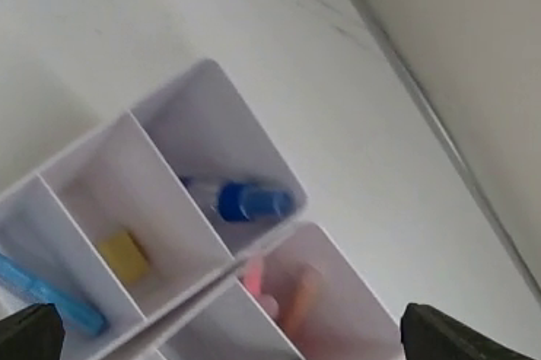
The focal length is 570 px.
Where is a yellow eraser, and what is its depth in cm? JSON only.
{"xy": [121, 251], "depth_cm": 37.2}
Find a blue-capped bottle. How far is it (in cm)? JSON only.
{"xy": [228, 200], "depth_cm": 31.7}
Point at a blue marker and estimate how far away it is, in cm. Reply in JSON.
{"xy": [2, 267], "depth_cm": 33.0}
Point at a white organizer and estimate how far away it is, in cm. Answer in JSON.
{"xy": [188, 314], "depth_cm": 29.3}
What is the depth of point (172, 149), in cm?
35.2
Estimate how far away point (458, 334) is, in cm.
11.5
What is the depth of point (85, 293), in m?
0.34
